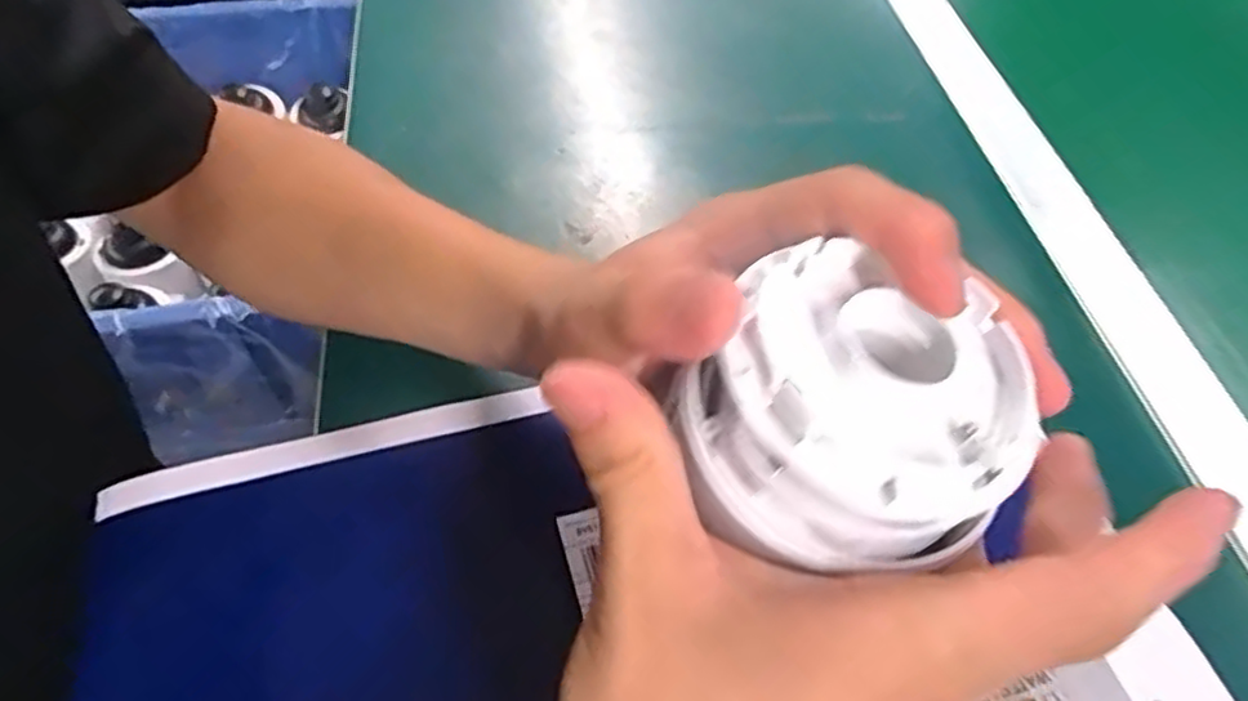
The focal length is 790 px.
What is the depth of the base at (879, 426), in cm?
16.5
